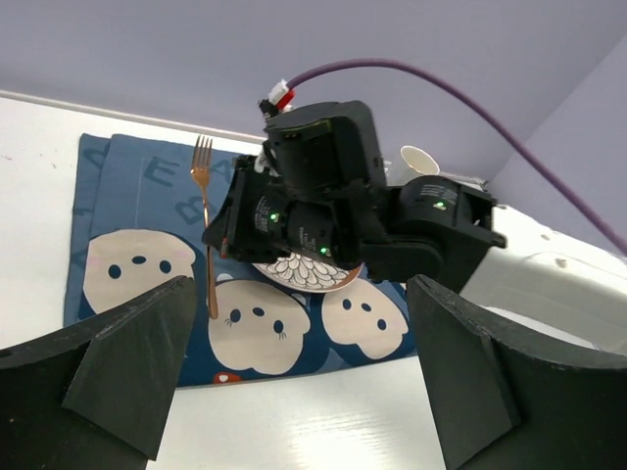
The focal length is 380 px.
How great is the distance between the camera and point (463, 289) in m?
0.263

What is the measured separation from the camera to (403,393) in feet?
1.621

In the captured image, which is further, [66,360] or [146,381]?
[146,381]

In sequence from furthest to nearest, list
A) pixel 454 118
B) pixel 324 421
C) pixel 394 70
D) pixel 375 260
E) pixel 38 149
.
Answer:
pixel 454 118, pixel 394 70, pixel 38 149, pixel 324 421, pixel 375 260

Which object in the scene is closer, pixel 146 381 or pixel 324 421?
pixel 146 381

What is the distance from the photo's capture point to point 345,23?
0.623 meters

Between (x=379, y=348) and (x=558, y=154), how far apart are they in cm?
67.7

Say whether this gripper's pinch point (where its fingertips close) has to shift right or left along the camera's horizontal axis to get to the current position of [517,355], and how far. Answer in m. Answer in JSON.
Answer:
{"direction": "right", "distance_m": 0.044}

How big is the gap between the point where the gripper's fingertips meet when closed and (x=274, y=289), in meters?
0.379

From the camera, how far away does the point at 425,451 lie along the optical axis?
0.453 m

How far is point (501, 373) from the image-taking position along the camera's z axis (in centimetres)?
7.7

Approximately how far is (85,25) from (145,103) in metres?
0.137

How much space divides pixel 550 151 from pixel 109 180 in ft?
3.007

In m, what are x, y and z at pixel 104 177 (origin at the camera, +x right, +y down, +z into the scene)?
(-0.297, -0.088, 0.533)

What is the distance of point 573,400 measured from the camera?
0.055 metres

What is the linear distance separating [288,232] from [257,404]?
219mm

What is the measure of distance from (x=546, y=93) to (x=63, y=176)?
3.073 feet

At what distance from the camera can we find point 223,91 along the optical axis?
26.38 inches

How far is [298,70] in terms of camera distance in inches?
26.43

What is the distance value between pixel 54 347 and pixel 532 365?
3.72 inches

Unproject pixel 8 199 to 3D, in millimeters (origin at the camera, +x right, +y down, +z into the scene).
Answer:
(-373, -50, 459)

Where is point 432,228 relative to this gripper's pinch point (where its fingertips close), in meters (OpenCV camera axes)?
(0.080, -0.024, 0.096)

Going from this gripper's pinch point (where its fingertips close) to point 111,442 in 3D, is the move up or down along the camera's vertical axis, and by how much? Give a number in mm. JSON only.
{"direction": "down", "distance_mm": 32}

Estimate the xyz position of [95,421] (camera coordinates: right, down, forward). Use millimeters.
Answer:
(-49, 40, 84)

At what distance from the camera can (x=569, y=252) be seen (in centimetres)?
25.4

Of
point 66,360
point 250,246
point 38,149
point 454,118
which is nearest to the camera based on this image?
point 66,360

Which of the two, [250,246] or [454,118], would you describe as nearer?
[250,246]
